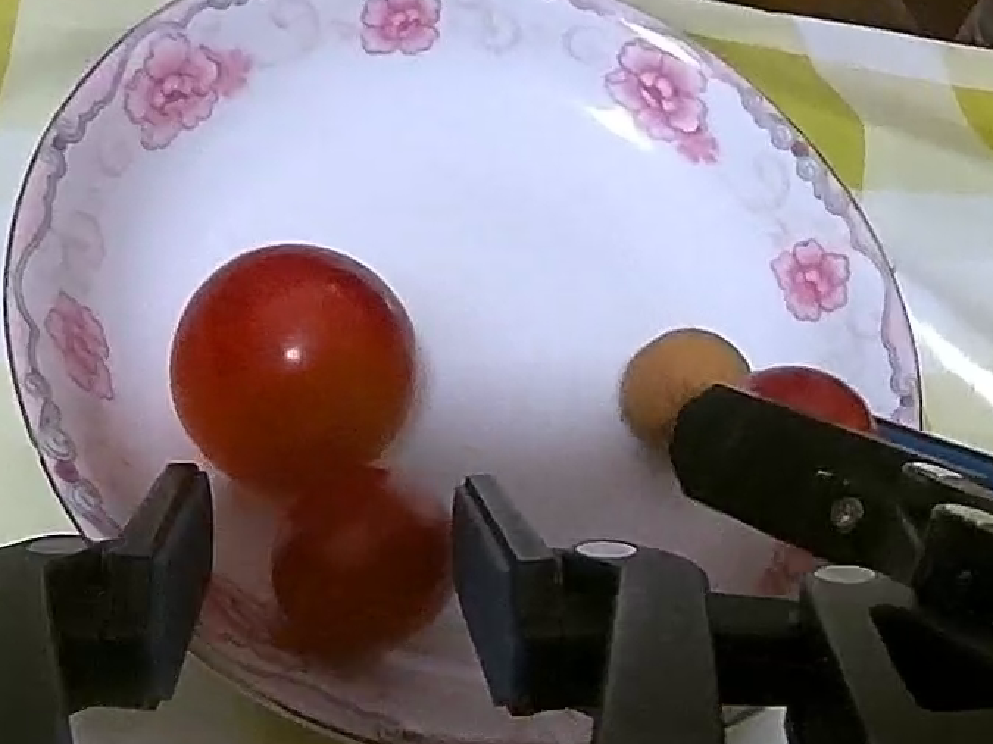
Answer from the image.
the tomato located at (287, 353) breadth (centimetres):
4.1
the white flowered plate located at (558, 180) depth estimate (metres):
0.256
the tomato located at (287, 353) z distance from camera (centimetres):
17.8
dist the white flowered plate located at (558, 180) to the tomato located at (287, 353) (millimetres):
105
